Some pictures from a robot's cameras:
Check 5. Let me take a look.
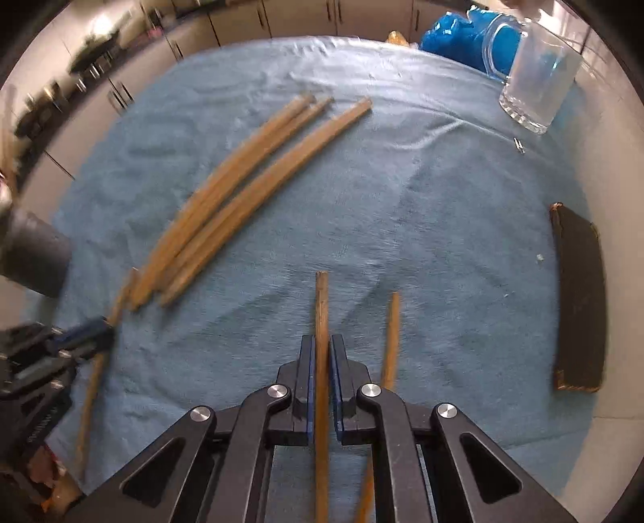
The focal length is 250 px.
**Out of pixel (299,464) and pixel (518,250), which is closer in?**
pixel (299,464)

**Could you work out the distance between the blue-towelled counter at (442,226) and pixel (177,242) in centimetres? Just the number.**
18.2

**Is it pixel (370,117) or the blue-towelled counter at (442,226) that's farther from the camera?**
pixel (370,117)

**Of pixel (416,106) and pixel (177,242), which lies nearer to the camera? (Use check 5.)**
pixel (177,242)

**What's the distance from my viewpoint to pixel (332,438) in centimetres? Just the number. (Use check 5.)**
11.4

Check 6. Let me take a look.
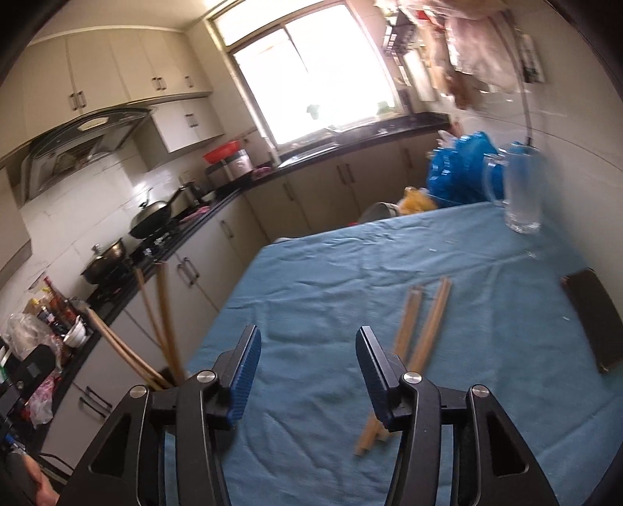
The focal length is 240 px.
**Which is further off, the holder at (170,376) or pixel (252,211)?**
pixel (252,211)

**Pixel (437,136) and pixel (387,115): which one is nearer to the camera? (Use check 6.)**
pixel (437,136)

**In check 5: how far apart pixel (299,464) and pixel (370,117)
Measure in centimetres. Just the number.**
26.6

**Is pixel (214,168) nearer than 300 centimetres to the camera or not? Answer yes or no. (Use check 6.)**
Yes.

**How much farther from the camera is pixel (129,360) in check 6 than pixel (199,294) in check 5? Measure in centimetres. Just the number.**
6.2

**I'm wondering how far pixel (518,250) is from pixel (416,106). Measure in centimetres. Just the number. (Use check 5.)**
16.4

